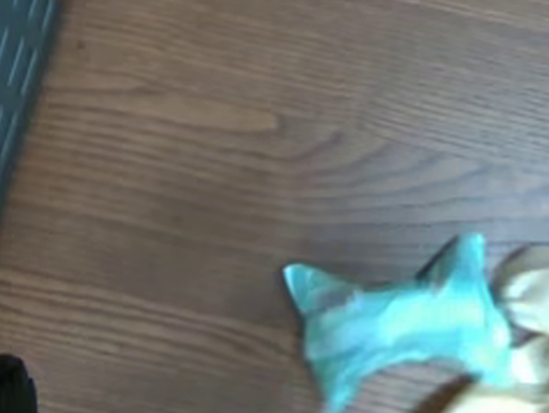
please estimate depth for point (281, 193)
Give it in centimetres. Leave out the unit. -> 46
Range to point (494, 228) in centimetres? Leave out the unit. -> 45
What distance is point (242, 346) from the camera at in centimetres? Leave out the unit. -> 46
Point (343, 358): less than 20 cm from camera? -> No.
